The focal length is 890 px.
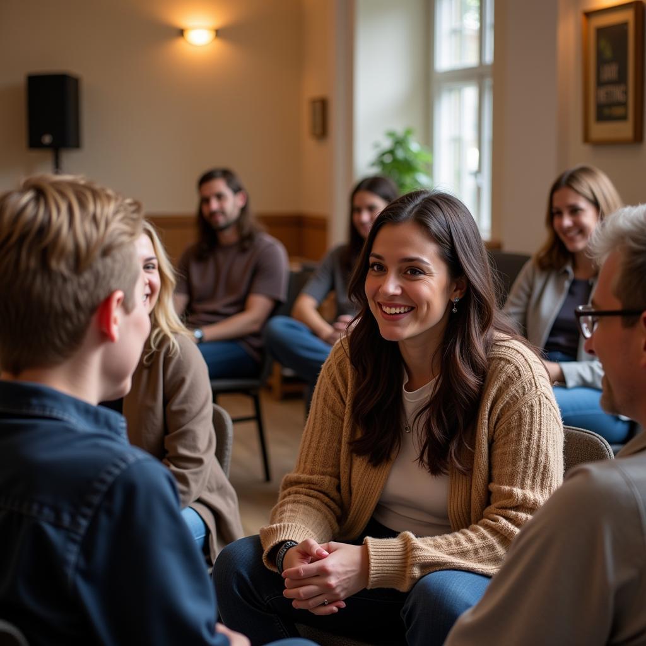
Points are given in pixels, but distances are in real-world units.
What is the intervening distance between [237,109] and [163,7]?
0.94m

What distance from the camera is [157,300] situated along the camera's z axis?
2.11 m

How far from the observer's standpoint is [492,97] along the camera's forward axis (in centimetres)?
470

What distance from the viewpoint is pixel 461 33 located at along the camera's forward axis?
5.60 meters

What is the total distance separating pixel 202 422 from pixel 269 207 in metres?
5.42

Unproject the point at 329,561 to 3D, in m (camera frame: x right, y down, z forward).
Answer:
(0.01, 0.43, 1.60)

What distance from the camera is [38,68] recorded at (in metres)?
6.67

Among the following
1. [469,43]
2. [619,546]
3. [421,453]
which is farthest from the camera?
[469,43]

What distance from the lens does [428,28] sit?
5988 millimetres

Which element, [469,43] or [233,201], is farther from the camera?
[469,43]

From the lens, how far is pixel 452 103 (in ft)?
18.9

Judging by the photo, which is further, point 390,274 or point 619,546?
point 390,274

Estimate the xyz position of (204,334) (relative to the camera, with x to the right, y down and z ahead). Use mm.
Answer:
(-547, 51, 4098)

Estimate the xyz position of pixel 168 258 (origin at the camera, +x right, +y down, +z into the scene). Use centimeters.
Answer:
(-38, -16, 221)

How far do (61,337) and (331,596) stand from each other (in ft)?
2.74

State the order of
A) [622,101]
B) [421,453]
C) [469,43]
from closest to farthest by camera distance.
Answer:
[421,453]
[622,101]
[469,43]

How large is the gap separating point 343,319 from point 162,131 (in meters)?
3.57

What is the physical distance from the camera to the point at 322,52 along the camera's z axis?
21.9 ft

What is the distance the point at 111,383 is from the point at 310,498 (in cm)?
84

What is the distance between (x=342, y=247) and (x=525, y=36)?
135cm

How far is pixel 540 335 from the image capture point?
11.3 feet

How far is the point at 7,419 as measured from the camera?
980 millimetres
